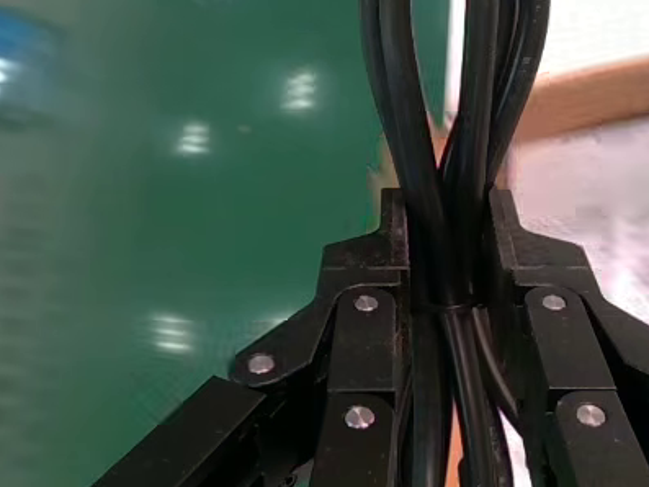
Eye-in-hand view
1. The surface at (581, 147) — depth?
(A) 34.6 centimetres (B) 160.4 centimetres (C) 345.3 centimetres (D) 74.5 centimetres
A
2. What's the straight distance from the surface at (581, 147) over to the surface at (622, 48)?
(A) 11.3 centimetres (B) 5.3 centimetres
B
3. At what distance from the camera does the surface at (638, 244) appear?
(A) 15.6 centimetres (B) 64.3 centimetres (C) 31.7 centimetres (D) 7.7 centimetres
C
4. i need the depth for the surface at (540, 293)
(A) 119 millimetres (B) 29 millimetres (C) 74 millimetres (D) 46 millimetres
A
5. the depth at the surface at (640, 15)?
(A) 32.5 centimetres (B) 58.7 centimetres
A
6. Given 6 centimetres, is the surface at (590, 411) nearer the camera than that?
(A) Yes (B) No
B
